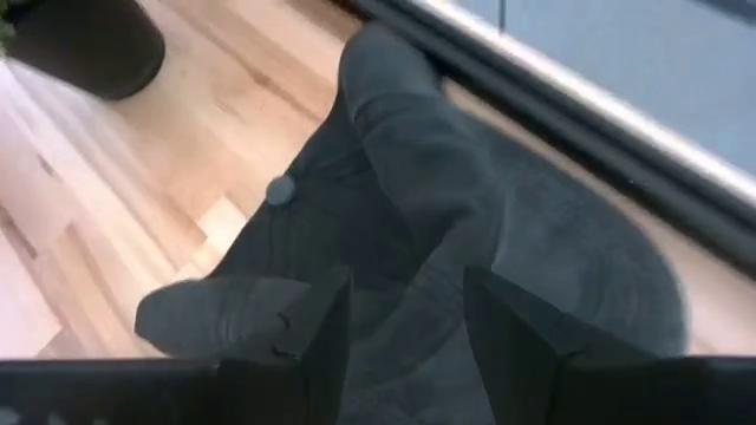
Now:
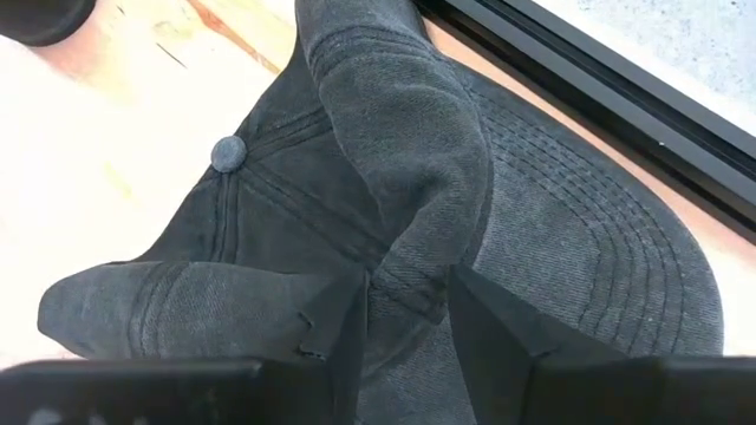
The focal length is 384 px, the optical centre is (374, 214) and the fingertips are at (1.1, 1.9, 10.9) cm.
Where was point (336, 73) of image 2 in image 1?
[378, 129]
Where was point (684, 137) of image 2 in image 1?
[654, 176]
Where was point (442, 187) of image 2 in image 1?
[464, 216]
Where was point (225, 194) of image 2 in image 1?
[278, 223]
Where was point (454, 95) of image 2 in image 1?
[470, 143]
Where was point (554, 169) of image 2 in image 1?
[553, 200]
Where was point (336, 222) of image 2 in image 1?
[375, 246]
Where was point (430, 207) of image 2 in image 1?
[455, 231]
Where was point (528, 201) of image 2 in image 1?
[532, 225]
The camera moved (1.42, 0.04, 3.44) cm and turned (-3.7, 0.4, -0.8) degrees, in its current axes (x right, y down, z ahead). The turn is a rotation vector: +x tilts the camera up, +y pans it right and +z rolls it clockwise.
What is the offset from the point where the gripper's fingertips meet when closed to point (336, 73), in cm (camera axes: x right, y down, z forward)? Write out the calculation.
Match in image 1: (378, 129)
Lens distortion: small
Corrected for the turn = (378, 129) rotated by (3.7, -0.4, 0.8) degrees = (377, 103)
Disparity in x = 377 − 336 = 41 px
Pixels from centre = 377 − 374 = 3 px
Depth = (focal length × move right − pixels from centre × move ahead) ÷ disparity = (384 × 1.42 − 3 × 3.44) ÷ 41 = (545.28 − 10.32) ÷ 41 = 534.96 ÷ 41 = 13.0 cm
Right of the camera = (x − centre x) × depth ÷ focal length = (336 − 374) × 13.0 ÷ 384 = -1.3 cm
Down from the camera = (y − centre y) × depth ÷ focal length = (73 − 214) × 13.0 ÷ 384 = -4.8 cm
Offset = (right, down, depth) − fingertips = (-1.3, -4.8, 13.0) − (1.1, 1.9, 10.9) = (-2.4, -6.7, 2.1) cm
Is that point where the fingertips would close? no
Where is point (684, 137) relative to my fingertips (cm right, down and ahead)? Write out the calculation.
Match in image 1: (654, 176)
Lens distortion: small
Corrected for the turn = (654, 176) rotated by (3.7, -0.4, 0.8) degrees = (653, 155)
Disparity in x = 653 − 684 = -31 px
Pixels from centre = 653 − 374 = 279 px
Depth = (focal length × move right − pixels from centre × move ahead) ÷ disparity = (384 × 1.42 − 279 × 3.44) ÷ (-31) = (545.28 − 959.76) ÷ (-31) = -414.48 ÷ (-31) = 13.4 cm
Right of the camera ≈ 11.0 cm
Down from the camera ≈ -2.7 cm
Offset = (right, down, depth) − fingertips = (11.0, -2.7, 13.4) − (1.1, 1.9, 10.9) = (9.9, -4.6, 2.5) cm
Is that point where the fingertips would close? no
